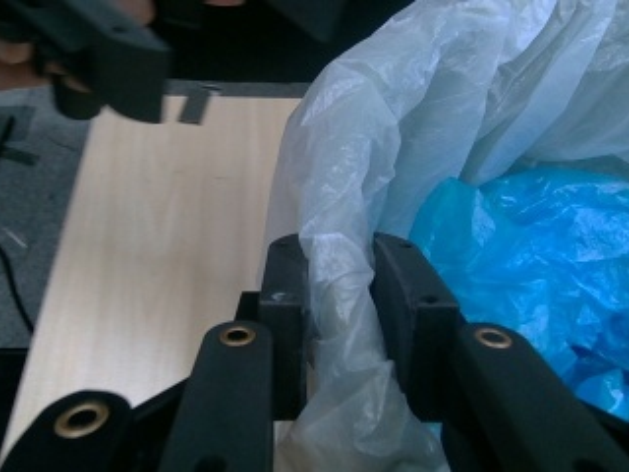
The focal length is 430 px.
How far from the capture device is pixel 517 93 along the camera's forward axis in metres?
0.191

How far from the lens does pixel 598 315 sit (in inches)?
8.00

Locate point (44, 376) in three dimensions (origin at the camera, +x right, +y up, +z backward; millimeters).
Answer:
(-163, -85, -248)

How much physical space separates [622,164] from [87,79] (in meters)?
0.250

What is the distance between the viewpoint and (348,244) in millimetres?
91

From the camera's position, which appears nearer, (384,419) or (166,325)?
(384,419)

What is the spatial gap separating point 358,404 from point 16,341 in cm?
113.6

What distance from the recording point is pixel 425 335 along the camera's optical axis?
7.4 centimetres

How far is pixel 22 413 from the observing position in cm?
23.6

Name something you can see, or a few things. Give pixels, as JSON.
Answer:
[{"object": "blue bag", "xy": [569, 256]}]

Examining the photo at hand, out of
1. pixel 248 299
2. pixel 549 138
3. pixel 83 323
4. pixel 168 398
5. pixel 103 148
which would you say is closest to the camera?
pixel 168 398

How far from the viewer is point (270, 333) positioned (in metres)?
0.069

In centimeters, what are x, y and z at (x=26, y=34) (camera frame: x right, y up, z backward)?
(-7.5, 5.2, -10.6)

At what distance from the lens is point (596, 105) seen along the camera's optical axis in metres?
0.207

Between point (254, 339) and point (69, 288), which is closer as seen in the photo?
point (254, 339)

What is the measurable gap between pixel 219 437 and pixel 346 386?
35mm

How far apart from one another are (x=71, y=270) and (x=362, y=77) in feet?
0.844

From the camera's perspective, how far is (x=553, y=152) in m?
0.224
